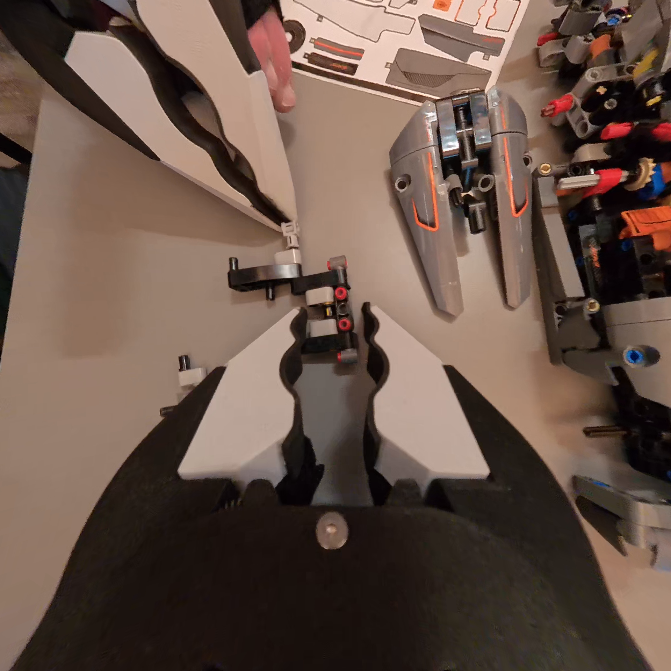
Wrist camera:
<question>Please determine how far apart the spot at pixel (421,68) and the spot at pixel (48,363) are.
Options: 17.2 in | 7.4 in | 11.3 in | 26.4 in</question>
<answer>11.3 in</answer>
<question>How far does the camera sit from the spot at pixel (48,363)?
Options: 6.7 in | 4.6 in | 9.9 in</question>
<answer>6.7 in</answer>
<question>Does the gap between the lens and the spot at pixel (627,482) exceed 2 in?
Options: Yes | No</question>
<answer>Yes</answer>
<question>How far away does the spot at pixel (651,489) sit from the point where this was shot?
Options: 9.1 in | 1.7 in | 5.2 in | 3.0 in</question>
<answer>5.2 in</answer>
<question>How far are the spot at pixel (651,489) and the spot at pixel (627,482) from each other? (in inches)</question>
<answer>0.4 in</answer>
